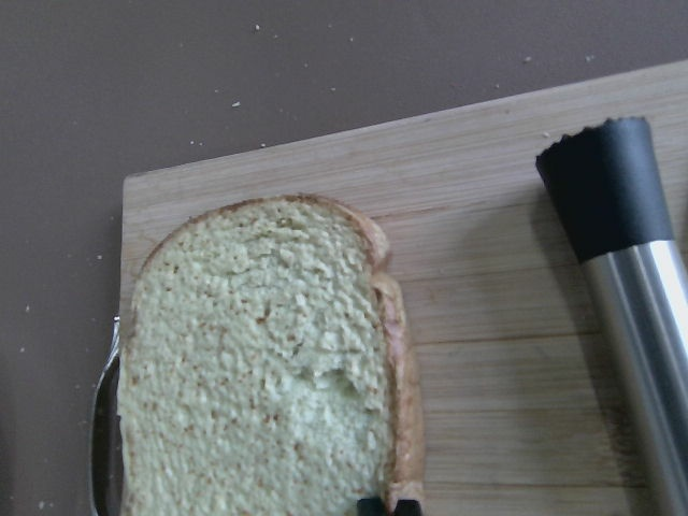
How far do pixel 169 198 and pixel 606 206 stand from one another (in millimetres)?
172

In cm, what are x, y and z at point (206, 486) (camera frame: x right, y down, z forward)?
(-4.6, 7.7, 16.6)

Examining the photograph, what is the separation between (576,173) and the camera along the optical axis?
14.3cm

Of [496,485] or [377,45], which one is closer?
[496,485]

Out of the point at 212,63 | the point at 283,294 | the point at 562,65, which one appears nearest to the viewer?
the point at 283,294

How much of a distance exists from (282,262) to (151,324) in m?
0.056

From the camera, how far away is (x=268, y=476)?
16.0 centimetres

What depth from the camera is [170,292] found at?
184 millimetres

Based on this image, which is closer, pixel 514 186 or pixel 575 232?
pixel 575 232

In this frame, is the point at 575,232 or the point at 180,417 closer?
the point at 575,232

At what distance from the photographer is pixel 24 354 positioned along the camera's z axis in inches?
9.99

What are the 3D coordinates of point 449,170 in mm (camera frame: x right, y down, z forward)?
(38, -31, 182)

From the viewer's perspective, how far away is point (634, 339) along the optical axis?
0.133m

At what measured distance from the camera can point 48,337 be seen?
25.1cm

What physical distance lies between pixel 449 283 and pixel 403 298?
0.017 m

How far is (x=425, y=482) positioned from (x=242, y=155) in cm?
14.6

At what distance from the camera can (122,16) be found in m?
0.279

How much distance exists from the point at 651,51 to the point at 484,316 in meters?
0.119

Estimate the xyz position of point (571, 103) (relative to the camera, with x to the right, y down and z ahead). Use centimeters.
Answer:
(7.9, -5.3, 17.3)

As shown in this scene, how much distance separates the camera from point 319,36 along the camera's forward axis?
0.765ft

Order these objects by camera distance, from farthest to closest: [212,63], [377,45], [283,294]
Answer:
[212,63], [377,45], [283,294]

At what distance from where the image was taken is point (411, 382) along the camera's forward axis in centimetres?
15.4

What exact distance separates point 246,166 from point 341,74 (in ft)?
0.201
